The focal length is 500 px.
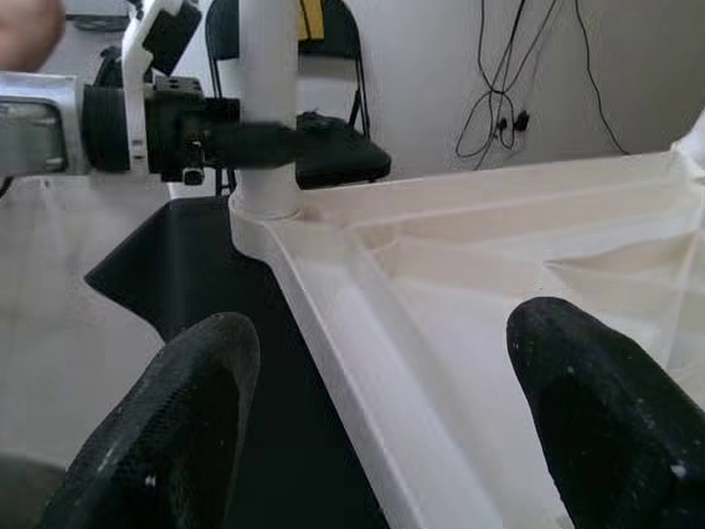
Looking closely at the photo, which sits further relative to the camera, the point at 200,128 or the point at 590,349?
the point at 200,128

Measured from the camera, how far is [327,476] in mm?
231

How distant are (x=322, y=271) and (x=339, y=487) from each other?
0.448 feet

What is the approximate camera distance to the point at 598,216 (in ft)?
1.398

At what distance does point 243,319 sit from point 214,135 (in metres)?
0.260

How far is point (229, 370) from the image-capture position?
0.269 feet

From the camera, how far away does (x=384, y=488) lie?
0.223 m

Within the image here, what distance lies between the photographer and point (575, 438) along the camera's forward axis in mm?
76

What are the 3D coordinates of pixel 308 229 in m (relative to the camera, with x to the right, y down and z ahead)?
(-0.031, -0.025, 0.361)

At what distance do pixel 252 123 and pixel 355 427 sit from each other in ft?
0.699

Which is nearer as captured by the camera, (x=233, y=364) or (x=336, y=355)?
(x=233, y=364)

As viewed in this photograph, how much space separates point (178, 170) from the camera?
1.091 feet

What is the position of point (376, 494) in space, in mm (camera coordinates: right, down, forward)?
(11, 104, 228)

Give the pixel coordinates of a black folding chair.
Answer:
(344, 145)

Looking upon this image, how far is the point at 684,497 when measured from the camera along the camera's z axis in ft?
0.190

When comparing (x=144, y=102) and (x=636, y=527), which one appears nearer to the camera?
(x=636, y=527)

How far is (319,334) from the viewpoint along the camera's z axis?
28.1 cm

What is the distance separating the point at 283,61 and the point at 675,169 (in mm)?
399
